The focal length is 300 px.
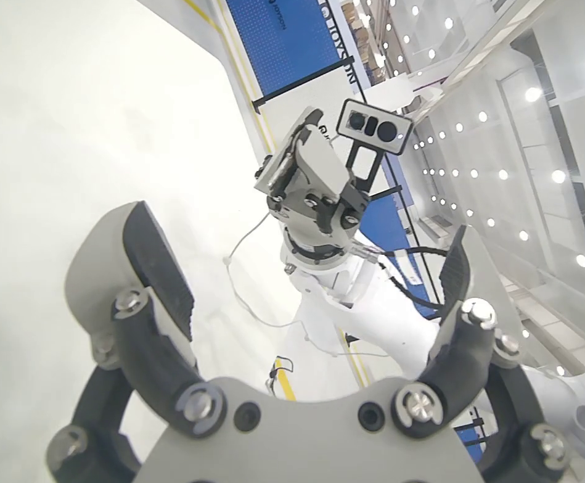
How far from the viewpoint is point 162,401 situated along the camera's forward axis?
70 millimetres

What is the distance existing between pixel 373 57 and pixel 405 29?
76.4cm

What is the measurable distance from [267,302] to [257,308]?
0.146 ft

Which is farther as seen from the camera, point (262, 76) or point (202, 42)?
point (262, 76)

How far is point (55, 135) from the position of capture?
0.245 m

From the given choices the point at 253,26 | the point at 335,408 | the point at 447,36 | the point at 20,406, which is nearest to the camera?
the point at 335,408

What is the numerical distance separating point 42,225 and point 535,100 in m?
5.264

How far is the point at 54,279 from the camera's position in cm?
22.2

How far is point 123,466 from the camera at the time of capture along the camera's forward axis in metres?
0.070

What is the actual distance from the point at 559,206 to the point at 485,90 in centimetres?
217.7

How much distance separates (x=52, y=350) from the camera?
210mm

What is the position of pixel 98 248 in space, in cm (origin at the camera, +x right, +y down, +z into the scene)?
(-5.8, 0.2, 9.1)

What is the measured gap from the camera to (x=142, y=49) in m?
0.381

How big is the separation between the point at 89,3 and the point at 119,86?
99 millimetres

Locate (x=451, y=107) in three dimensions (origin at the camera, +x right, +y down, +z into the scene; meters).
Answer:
(3.167, -2.654, 5.381)

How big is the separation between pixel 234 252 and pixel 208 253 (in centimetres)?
7.4

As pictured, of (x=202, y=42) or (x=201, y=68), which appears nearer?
(x=201, y=68)

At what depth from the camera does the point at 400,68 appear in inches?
218.89

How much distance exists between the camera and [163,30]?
1.445ft

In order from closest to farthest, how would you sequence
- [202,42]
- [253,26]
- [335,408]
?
[335,408]
[202,42]
[253,26]

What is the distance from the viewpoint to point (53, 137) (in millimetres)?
243

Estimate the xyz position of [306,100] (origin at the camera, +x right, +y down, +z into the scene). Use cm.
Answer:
(13.7, -146.8, 295.7)

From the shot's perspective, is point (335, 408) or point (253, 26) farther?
point (253, 26)
